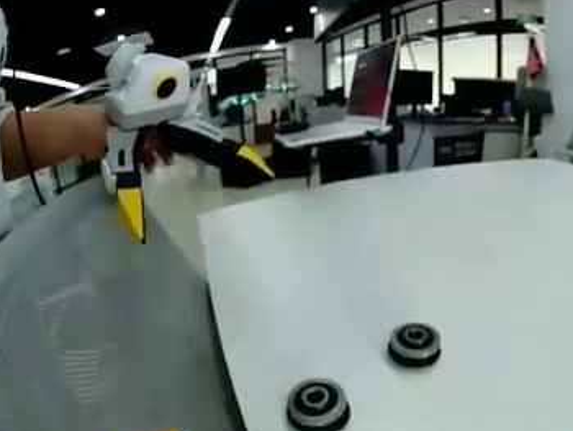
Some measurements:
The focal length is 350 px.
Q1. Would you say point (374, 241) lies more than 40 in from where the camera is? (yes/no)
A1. no

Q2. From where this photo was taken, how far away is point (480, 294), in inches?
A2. about 12.3 in

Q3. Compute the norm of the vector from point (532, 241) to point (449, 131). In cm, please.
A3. about 178.4 cm

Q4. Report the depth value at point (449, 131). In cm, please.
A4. about 195.9 cm

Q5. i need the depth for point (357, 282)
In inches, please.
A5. about 14.6 in

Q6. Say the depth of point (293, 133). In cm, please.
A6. about 95.3 cm

